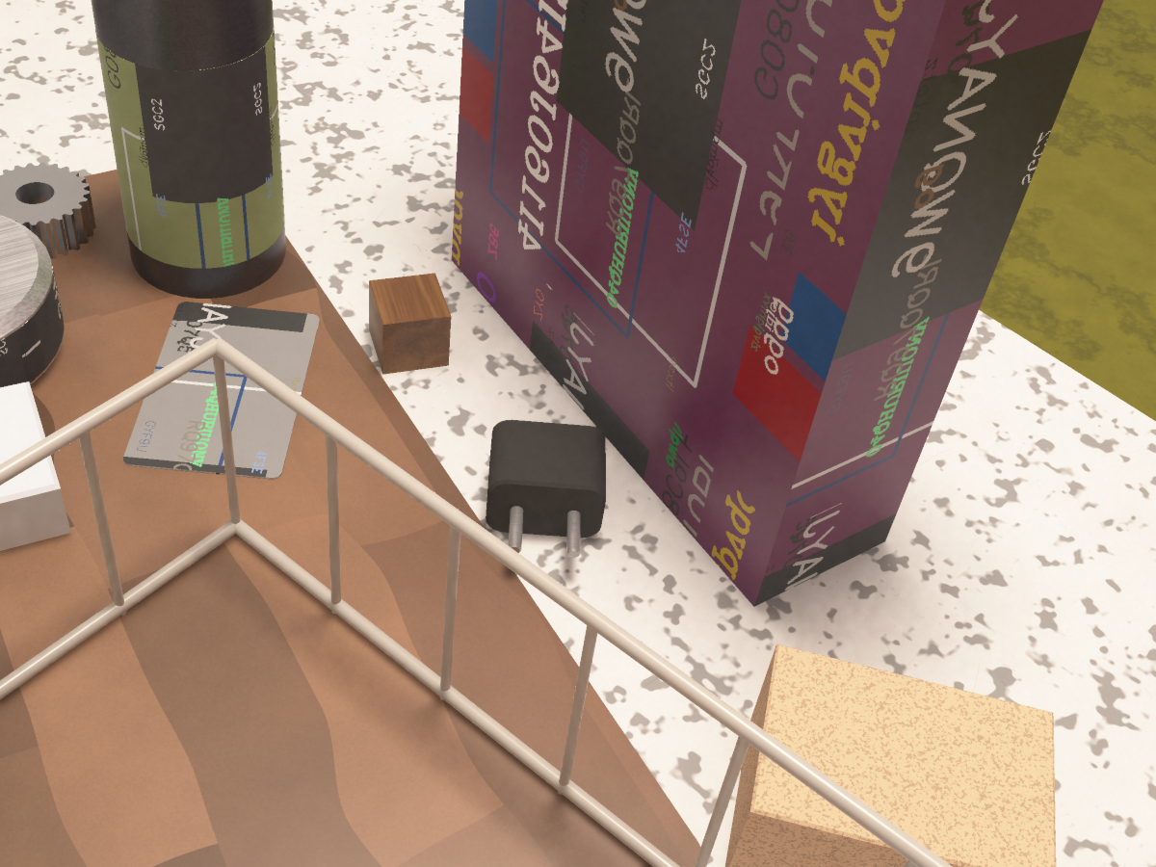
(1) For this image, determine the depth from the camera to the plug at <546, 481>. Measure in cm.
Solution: Maybe 45.9 centimetres.
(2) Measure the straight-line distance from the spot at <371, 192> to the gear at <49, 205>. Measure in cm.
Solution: Roughly 13.0 centimetres.
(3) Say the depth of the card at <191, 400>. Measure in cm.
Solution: Depth: 50.3 centimetres.
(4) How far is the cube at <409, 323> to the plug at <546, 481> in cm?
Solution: My estimate is 9.1 centimetres.
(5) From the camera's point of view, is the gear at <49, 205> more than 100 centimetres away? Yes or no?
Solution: No
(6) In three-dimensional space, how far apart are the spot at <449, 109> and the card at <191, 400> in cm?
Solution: roughly 21.8 centimetres
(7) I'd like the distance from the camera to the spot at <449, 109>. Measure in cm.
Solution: The camera is 65.2 centimetres from the spot at <449, 109>.
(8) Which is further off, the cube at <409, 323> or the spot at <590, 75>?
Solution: The cube at <409, 323> is farther.
